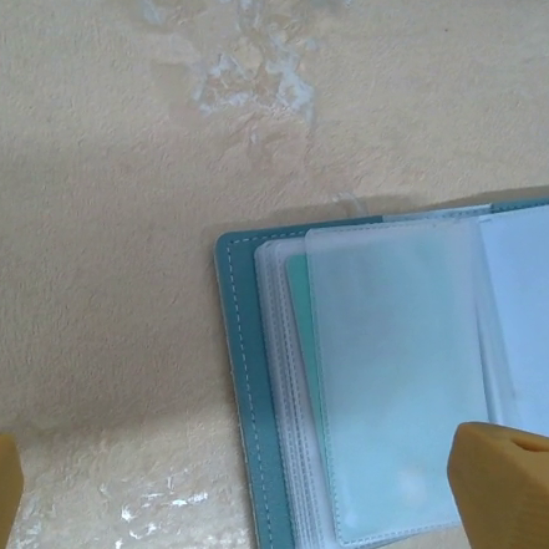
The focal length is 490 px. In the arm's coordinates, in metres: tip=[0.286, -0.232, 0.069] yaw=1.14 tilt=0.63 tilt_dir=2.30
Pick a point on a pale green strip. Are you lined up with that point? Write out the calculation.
Pale green strip: pixel (296, 313)
Spot straight below the gripper: (179, 406)
Gap right in the image ≈ 0.031 m
Gap up in the image ≈ 0.028 m
Image right, in the arm's axes = (cos(yaw), sin(yaw)) = (cos(1.14), sin(1.14)) = (0.418, 0.909)
Image up, in the arm's axes = (-sin(yaw), cos(yaw)) = (-0.909, 0.418)
Move = gap right * image right + gap up * image up = 0.031 * (0.418, 0.909) + 0.028 * (-0.909, 0.418) = (-0.012, 0.040) m
New position = tip + move = (0.286, -0.232) + (-0.012, 0.040) = (0.274, -0.192) m
Length of the move = sqrt((-0.012)^2 + 0.040^2) = 0.042 m
Lined up (within 0.02 m)? 0.042 >= 0.02, so no
